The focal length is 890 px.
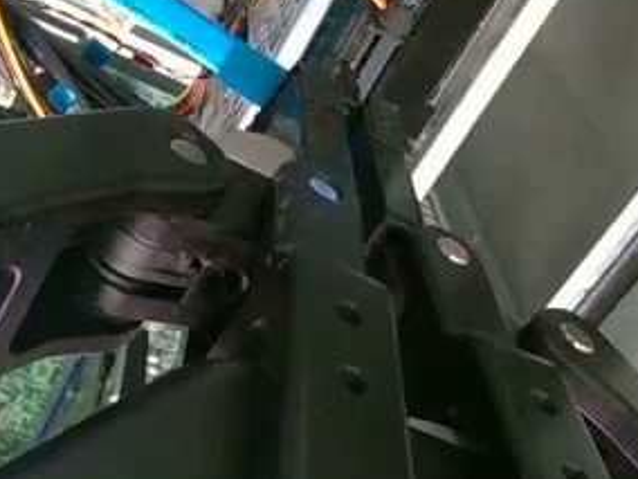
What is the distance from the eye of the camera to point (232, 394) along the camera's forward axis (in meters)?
0.087

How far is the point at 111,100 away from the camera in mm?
273

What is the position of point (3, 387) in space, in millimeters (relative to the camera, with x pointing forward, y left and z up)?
(402, 143, -67)

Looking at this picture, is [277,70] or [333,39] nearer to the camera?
[277,70]

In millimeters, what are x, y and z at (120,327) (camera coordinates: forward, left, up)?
(115, 26, -11)

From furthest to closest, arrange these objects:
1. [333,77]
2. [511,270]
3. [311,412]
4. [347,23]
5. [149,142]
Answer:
[511,270]
[347,23]
[333,77]
[149,142]
[311,412]

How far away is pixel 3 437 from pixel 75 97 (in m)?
0.201

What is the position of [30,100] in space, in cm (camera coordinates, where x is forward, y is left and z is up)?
(27.6, 9.2, 4.4)

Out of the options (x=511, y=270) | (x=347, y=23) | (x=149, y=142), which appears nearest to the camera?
(x=149, y=142)

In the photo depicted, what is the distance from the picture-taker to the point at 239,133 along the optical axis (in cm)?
14.2

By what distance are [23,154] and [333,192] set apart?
44 mm

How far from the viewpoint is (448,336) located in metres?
0.110

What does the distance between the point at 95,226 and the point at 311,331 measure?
0.105 feet

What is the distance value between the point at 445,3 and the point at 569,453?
4.44 inches

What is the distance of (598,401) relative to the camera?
115 mm

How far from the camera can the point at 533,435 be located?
9.2 cm

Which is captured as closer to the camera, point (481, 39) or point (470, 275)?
point (470, 275)

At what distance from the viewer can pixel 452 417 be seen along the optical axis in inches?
4.12

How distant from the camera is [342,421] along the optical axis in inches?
3.15

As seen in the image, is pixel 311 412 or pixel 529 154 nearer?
pixel 311 412

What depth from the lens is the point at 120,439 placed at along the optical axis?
3.01 inches

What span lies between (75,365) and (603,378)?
312mm

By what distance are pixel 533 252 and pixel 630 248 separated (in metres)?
0.060
